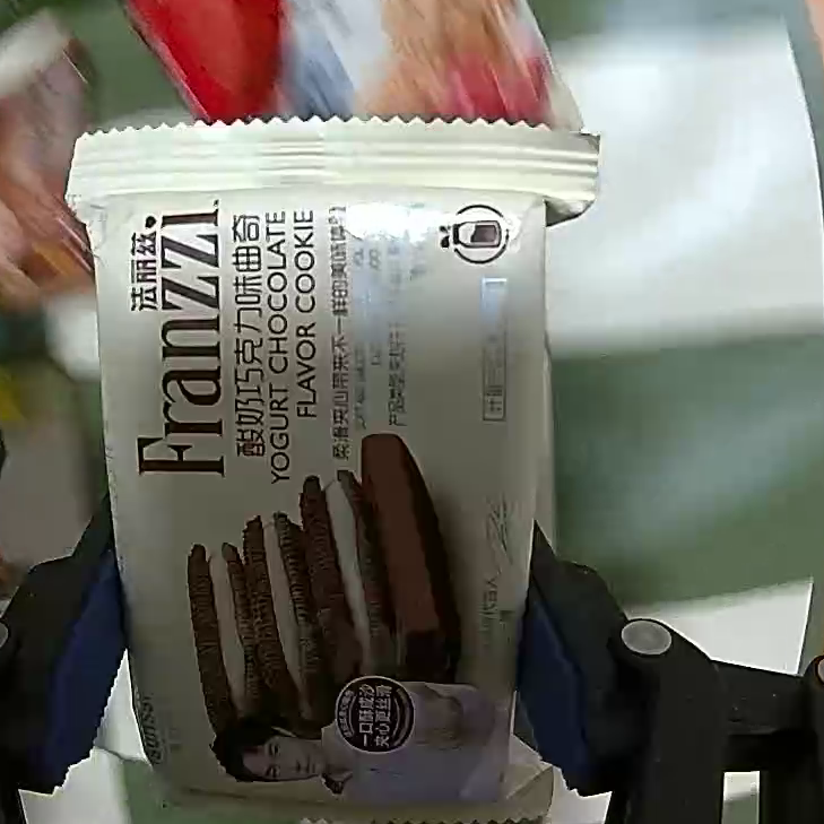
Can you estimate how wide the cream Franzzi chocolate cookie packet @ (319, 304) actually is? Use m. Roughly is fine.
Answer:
0.06 m.
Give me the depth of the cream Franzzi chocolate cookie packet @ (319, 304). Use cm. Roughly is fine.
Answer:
9 cm.
